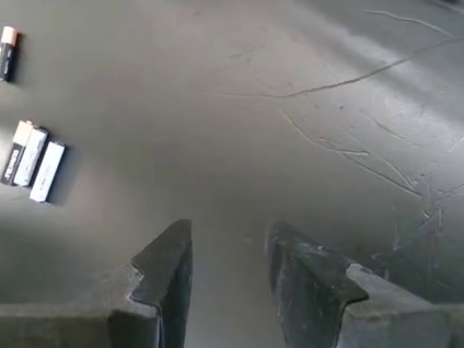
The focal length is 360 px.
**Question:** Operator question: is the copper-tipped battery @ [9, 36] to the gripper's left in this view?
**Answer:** Yes

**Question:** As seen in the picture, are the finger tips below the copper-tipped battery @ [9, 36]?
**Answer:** Yes

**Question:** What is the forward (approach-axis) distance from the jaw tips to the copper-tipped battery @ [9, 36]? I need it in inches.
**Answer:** 8.3

